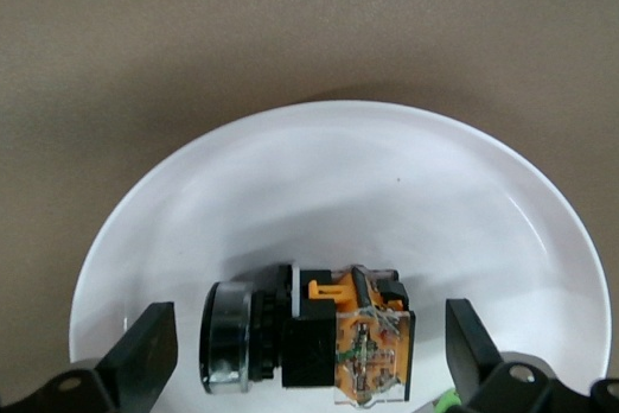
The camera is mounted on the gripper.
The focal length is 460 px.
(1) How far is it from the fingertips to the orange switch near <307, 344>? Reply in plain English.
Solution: Measured at the fingertips, my distance to the orange switch near <307, 344> is 0.9 in.
